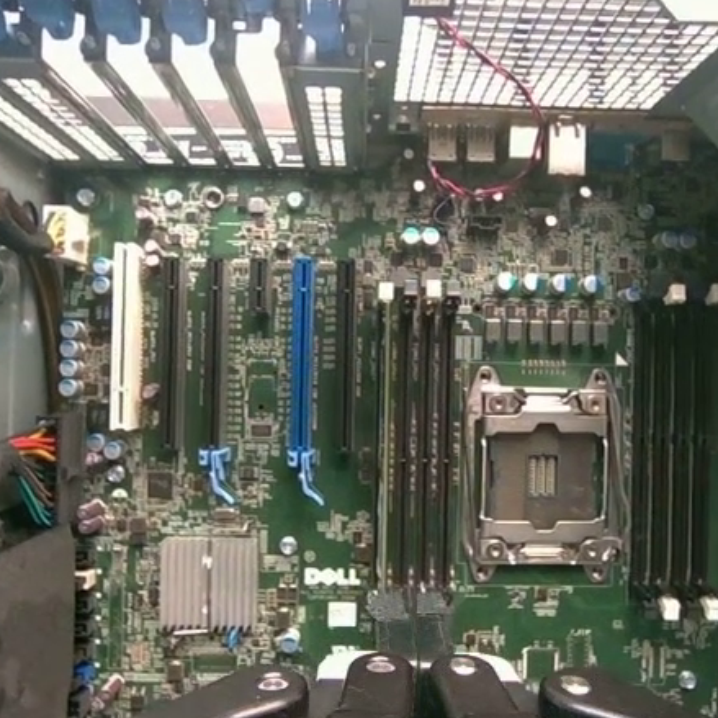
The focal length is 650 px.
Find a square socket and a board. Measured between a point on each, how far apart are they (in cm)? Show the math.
Square socket: pixel (542, 468), depth ≈ 31.0 cm
Board: pixel (257, 435), depth ≈ 30.9 cm
Gap in the image plane ≈ 13.8 cm
Depth gap = 31.0 - 30.9 = 0.1 cm
Total distance = √(gap in the image plane² + depth gap²) = √(13.8² + 0.1²) = 13.8 cm
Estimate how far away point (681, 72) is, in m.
0.24
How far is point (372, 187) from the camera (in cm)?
31.3
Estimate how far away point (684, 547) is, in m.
0.31
